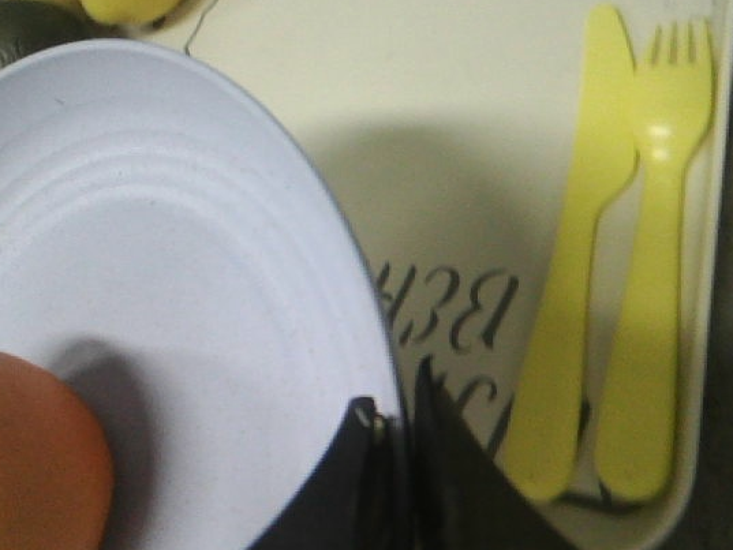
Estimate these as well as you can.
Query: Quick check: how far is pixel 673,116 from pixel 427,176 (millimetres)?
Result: 91
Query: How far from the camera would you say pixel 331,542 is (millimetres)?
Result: 73
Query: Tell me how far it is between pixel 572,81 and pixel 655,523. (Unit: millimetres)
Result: 154
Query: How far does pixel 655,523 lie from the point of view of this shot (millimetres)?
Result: 191
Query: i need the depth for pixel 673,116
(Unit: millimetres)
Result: 220
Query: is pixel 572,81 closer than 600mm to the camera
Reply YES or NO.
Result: YES
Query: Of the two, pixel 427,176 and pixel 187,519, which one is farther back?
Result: pixel 427,176
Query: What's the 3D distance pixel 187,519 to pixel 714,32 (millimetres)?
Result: 221
